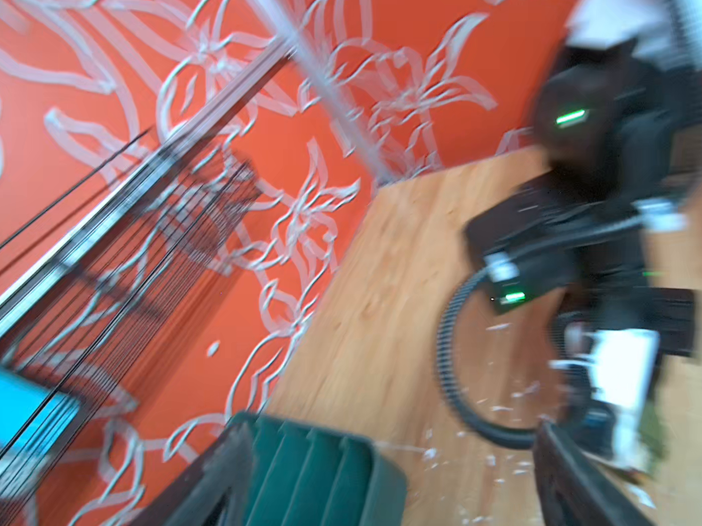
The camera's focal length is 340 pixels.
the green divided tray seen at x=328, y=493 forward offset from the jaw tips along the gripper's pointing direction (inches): 7
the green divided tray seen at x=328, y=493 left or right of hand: left
